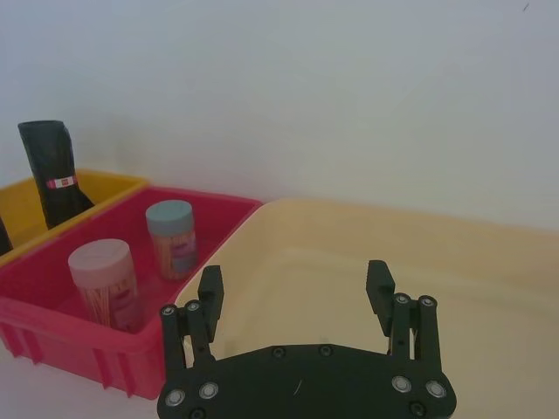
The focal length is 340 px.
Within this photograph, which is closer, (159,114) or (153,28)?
(153,28)

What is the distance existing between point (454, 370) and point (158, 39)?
18.09 inches

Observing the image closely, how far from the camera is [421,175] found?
1.193 feet

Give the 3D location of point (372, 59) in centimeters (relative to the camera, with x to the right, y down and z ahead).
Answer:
(8.9, -14.6, 33.3)

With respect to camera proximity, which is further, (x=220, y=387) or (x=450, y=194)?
(x=450, y=194)

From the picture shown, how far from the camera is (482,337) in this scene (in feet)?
1.010

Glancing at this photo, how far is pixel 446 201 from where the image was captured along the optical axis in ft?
1.187

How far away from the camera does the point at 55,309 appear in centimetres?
34.4

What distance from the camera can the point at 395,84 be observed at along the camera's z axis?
335 mm

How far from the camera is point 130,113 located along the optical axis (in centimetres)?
46.5

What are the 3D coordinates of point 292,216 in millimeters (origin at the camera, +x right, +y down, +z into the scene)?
(13, 9, 414)

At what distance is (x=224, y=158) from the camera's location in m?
0.443

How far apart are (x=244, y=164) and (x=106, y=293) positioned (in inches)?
8.69

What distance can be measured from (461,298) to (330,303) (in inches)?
5.23

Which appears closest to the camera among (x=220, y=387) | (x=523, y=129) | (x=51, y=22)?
(x=220, y=387)

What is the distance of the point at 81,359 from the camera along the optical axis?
10.29 inches

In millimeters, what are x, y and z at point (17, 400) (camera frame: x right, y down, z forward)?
(-204, 148, 263)

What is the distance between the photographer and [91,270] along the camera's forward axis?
277 millimetres

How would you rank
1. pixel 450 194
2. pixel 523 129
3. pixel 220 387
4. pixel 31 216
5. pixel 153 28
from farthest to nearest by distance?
1. pixel 31 216
2. pixel 153 28
3. pixel 450 194
4. pixel 523 129
5. pixel 220 387

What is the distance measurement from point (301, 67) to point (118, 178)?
30.8 centimetres

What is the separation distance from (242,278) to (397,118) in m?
0.229

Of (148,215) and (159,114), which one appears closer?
(148,215)

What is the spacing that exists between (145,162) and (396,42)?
35.9 centimetres
